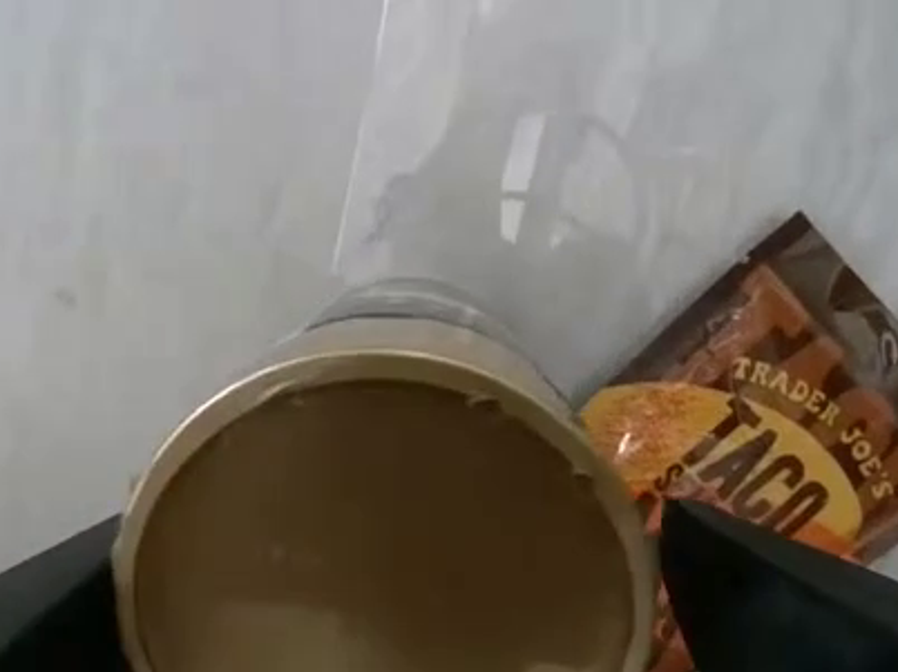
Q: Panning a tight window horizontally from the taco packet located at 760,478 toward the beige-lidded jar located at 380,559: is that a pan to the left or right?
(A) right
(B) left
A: (B)
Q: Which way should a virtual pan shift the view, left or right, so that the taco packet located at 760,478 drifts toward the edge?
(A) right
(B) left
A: (B)
